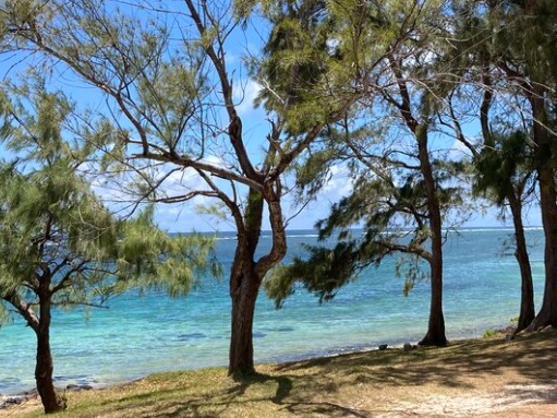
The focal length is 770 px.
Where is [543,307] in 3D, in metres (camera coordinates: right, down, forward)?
(5.17, 1.92, 14.63)

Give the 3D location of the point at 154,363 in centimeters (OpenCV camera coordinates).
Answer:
(-378, 476, 2441)

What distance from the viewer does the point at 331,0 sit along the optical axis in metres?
8.39

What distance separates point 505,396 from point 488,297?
3123cm

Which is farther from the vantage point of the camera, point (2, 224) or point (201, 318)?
point (201, 318)

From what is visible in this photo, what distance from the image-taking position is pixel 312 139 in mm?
9698

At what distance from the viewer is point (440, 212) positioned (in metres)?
15.9

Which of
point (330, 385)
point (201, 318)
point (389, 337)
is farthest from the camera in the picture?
point (201, 318)

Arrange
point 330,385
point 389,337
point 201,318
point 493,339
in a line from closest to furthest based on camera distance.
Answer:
point 330,385, point 493,339, point 389,337, point 201,318

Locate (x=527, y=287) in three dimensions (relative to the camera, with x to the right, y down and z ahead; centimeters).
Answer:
(531, 168, 1601)

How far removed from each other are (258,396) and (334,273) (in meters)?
5.79

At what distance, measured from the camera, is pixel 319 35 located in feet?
30.7

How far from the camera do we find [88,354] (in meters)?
28.3

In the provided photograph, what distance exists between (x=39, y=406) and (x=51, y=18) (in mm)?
10157

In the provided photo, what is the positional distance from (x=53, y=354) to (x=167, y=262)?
18.7 metres

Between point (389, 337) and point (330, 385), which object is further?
point (389, 337)

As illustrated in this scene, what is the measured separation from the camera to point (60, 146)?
9702 mm

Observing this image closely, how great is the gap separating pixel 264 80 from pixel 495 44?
339 cm

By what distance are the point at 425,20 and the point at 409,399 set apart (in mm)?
4538

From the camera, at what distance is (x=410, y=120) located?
12.9 m

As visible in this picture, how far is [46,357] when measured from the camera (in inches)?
502

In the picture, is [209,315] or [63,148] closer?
[63,148]

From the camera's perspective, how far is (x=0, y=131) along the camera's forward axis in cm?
1067
